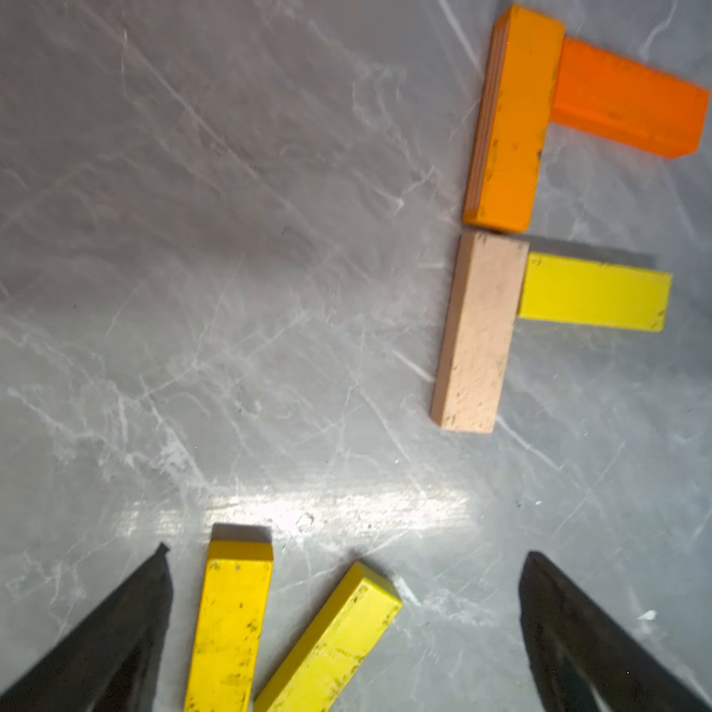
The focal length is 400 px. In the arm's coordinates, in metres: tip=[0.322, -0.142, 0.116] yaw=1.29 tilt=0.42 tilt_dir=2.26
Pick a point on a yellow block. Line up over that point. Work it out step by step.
Yellow block: at (355, 616)
Spot straight below the gripper: (298, 435)
Error right in the image ≈ 0.026 m
Error up in the image ≈ -0.086 m
Image right, in the arm's axes = (cos(yaw), sin(yaw)) = (cos(1.29), sin(1.29)) = (0.277, 0.961)
Image up, in the arm's axes = (-sin(yaw), cos(yaw)) = (-0.961, 0.277)
Move = error right × image right + error up × image up = 0.026 × (0.277, 0.961) + (-0.086) × (-0.961, 0.277) = (0.090, 0.001) m
Target = tip + move = (0.322, -0.142) + (0.090, 0.001) = (0.412, -0.141) m
Length of the move = √(0.090² + 0.001²) = 0.090 m
Lined up before moving (within 0.02 m)? 0.090 ≥ 0.02, so no
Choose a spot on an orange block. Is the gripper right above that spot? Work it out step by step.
Orange block: at (616, 99)
Spot straight below the gripper: (298, 435)
Error right in the image ≈ 0.152 m
Error up in the image ≈ 0.148 m
Image right, in the arm's axes = (cos(yaw), sin(yaw)) = (cos(1.29), sin(1.29)) = (0.277, 0.961)
Image up, in the arm's axes = (-sin(yaw), cos(yaw)) = (-0.961, 0.277)
Move = error right × image right + error up × image up = 0.152 × (0.277, 0.961) + 0.148 × (-0.961, 0.277) = (-0.100, 0.187) m
Target = tip + move = (0.322, -0.142) + (-0.100, 0.187) = (0.222, 0.045) m
Length of the move = √((-0.100)² + 0.187²) = 0.212 m
Lined up (within 0.02 m)? 0.212 ≥ 0.02, so no
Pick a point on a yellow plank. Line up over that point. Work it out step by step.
Yellow plank: at (237, 579)
Spot straight below the gripper: (298, 435)
Error right in the image ≈ -0.030 m
Error up in the image ≈ -0.058 m
Image right, in the arm's axes = (cos(yaw), sin(yaw)) = (cos(1.29), sin(1.29)) = (0.277, 0.961)
Image up, in the arm's axes = (-sin(yaw), cos(yaw)) = (-0.961, 0.277)
Move = error right × image right + error up × image up = -0.030 × (0.277, 0.961) + (-0.058) × (-0.961, 0.277) = (0.047, -0.045) m
Target = tip + move = (0.322, -0.142) + (0.047, -0.045) = (0.369, -0.187) m
Length of the move = √(0.047² + (-0.045)²) = 0.065 m
Lined up before moving (within 0.02 m)? 0.065 ≥ 0.02, so no
